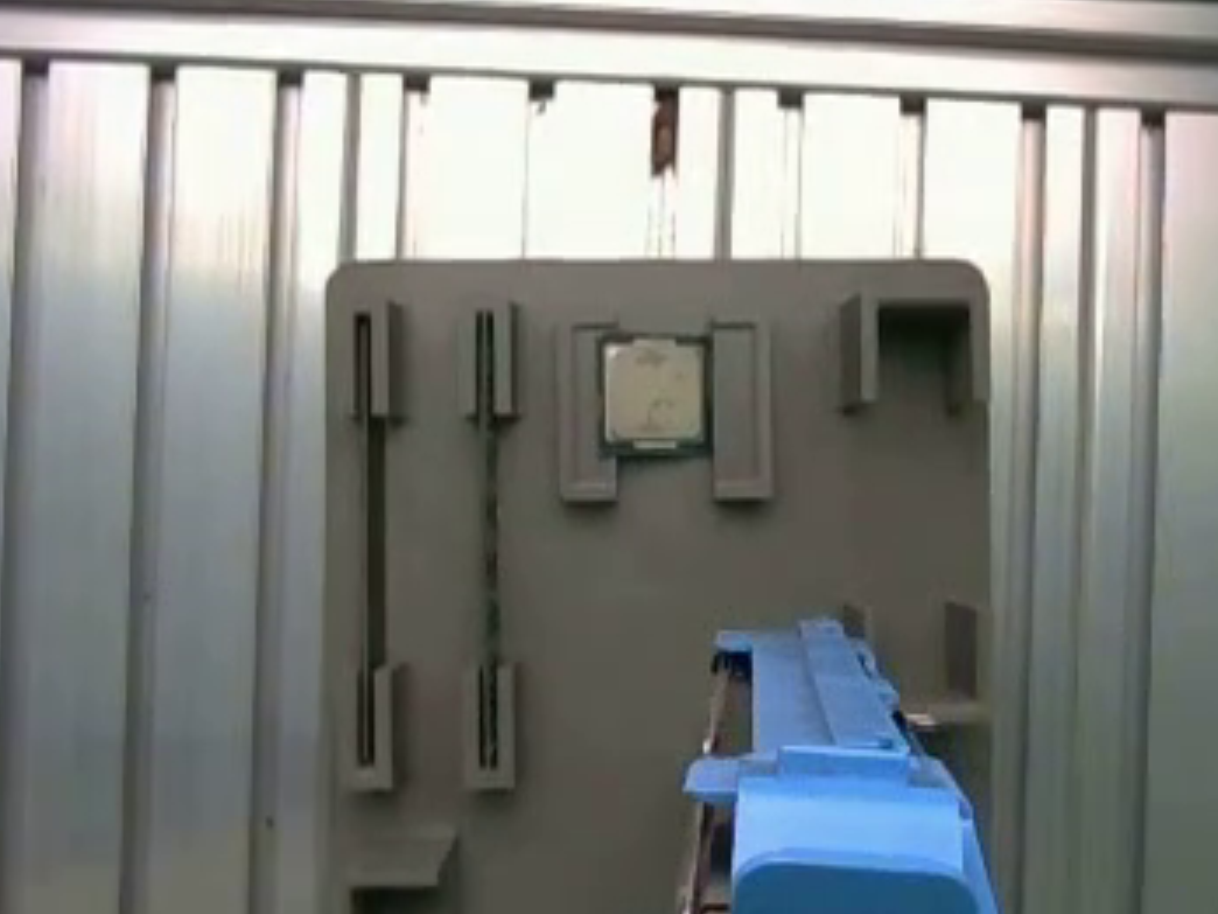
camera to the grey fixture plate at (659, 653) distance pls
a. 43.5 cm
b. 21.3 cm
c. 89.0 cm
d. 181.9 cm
a
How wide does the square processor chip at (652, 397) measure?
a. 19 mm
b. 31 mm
b
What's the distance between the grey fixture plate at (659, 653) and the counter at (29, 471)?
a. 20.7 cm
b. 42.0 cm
a
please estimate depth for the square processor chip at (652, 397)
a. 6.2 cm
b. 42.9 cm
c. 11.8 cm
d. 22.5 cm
b
